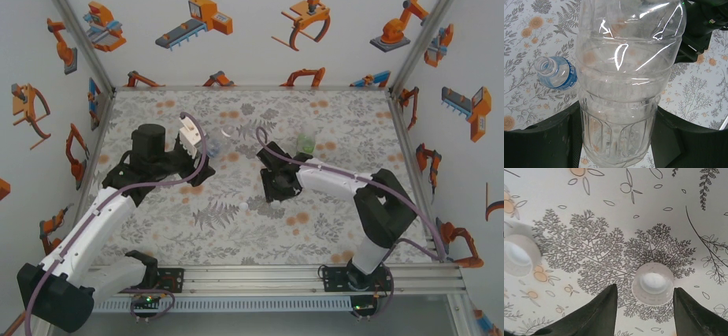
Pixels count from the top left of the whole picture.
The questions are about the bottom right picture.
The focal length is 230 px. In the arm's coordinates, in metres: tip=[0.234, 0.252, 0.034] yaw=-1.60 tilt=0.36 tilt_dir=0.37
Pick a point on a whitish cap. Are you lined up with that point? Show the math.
Whitish cap: at (653, 282)
Where the gripper would land: (647, 278)
Error right in the image ≈ 0.003 m
Error up in the image ≈ -0.003 m
Image right, in the arm's axes = (cos(yaw), sin(yaw)) = (cos(-1.60), sin(-1.60)) = (-0.029, -1.000)
Image up, in the arm's axes = (-sin(yaw), cos(yaw)) = (1.000, -0.029)
Move = error right × image right + error up × image up = 0.003 × (-0.029, -1.000) + (-0.003) × (1.000, -0.029) = (-0.003, -0.003) m
Target = tip + move = (0.234, 0.252) + (-0.003, -0.003) = (0.231, 0.249) m
Distance to move = √((-0.003)² + (-0.003)²) = 0.004 m
Lined up (within 0.02 m)? 0.004 < 0.02, so yes
